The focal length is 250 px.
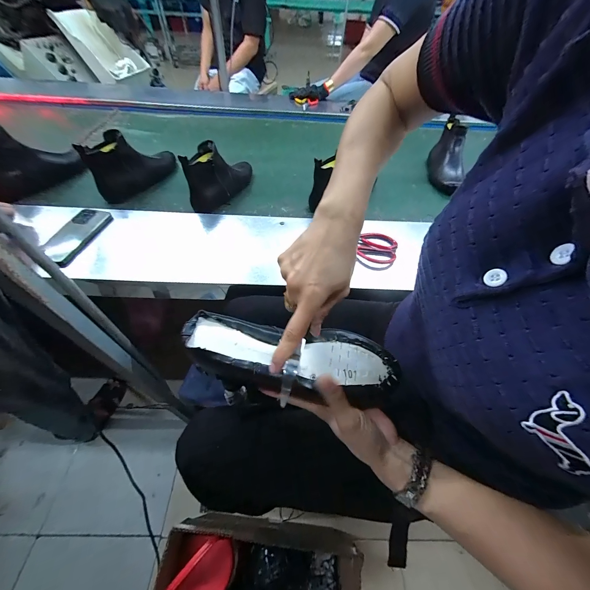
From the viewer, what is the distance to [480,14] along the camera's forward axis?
18.1 centimetres

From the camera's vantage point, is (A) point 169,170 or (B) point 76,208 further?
(A) point 169,170

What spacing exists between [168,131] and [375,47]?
0.966 metres

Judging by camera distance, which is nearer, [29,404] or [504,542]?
[504,542]

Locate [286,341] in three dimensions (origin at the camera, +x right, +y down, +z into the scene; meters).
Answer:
(-0.009, 0.044, 0.241)

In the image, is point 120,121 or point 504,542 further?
point 120,121

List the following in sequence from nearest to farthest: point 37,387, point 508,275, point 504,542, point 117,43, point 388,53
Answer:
1. point 508,275
2. point 504,542
3. point 37,387
4. point 388,53
5. point 117,43

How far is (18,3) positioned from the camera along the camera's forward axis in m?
1.266

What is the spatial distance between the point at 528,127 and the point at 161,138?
118.3 centimetres

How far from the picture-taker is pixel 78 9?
1.356m

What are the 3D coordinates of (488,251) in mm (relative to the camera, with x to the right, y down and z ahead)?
(131, -30, 169)

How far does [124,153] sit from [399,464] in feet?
2.925

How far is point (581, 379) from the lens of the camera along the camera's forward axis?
0.127 m

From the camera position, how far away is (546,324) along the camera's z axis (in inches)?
5.79

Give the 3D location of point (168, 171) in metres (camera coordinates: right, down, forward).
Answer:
(-0.403, -0.394, 0.797)

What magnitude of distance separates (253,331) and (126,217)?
556mm

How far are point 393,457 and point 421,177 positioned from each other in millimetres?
905

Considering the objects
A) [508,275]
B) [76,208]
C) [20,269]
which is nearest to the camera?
[508,275]

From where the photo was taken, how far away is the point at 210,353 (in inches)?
11.39

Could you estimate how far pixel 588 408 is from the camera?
123 millimetres

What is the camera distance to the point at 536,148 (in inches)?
6.14

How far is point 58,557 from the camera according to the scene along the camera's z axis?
79.1 cm

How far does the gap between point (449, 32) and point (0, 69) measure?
95.07 inches
